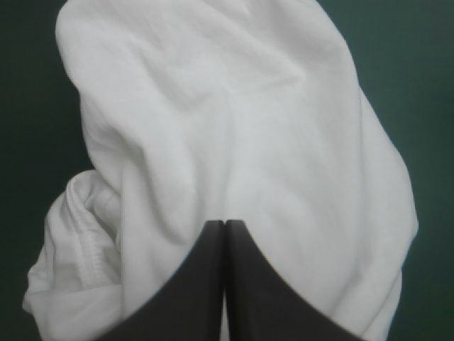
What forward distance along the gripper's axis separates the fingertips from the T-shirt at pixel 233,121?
approx. 9 cm
